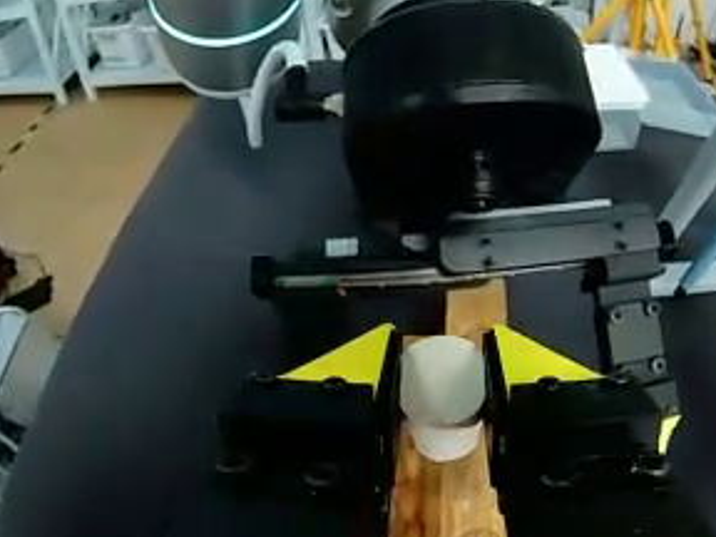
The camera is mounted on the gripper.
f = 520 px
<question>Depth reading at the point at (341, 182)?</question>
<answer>20.7 inches</answer>
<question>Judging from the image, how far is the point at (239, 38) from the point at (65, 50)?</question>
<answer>102.7 inches</answer>
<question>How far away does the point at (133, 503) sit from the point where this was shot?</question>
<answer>13.0 inches</answer>
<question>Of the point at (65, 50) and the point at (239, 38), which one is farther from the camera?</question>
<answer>the point at (65, 50)</answer>
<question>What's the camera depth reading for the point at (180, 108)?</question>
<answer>81.9 inches</answer>
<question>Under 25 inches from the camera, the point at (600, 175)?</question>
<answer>yep</answer>
